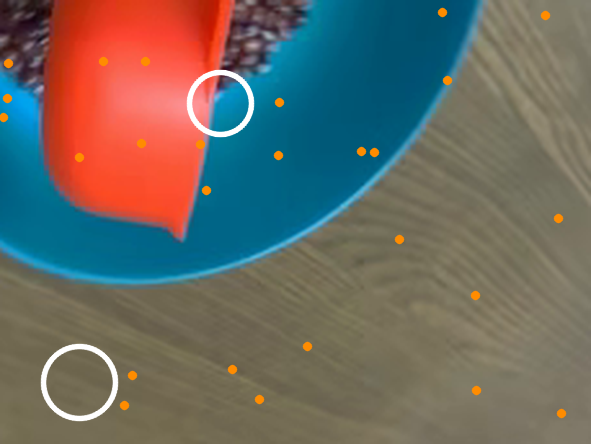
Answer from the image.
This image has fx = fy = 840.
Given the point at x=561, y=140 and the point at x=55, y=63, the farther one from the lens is the point at x=561, y=140.
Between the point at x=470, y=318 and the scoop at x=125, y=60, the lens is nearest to the scoop at x=125, y=60.
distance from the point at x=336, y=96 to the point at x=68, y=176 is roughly 6.1 inches
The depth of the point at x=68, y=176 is 5.8 inches.
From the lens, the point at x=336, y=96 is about 11.4 inches away.
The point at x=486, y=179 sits 19.0 inches from the camera.
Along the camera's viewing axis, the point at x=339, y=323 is 20.0 inches out.
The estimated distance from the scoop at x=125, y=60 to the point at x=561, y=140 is 15.8 inches.
